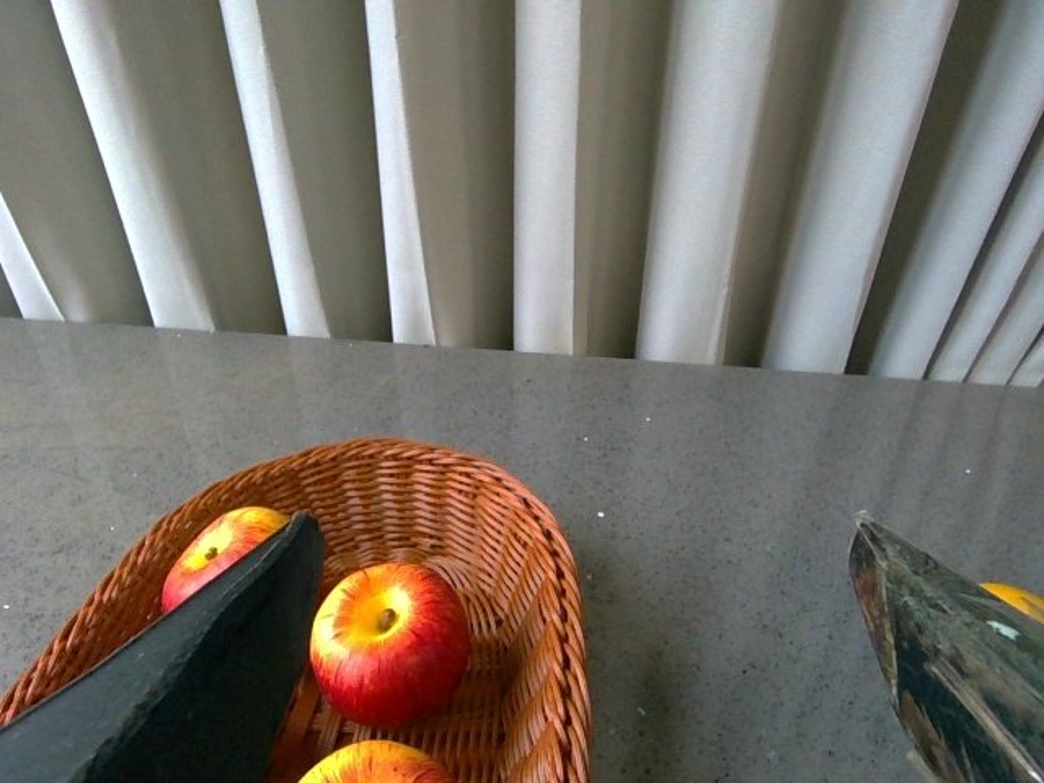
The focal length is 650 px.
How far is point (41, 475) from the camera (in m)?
0.506
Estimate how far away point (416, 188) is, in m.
0.584
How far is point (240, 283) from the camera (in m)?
0.733
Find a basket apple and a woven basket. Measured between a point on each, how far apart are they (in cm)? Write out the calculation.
Basket apple: pixel (389, 651), depth: about 27.4 cm
Woven basket: pixel (403, 501), depth: about 41.4 cm
Gap across the image: about 4.6 cm
Depth gap = 41.4 - 27.4 = 14.0 cm
Total distance = sqrt(gap across the image^2 + depth gap^2) = sqrt(4.6^2 + 14.0^2) = 14.7 cm
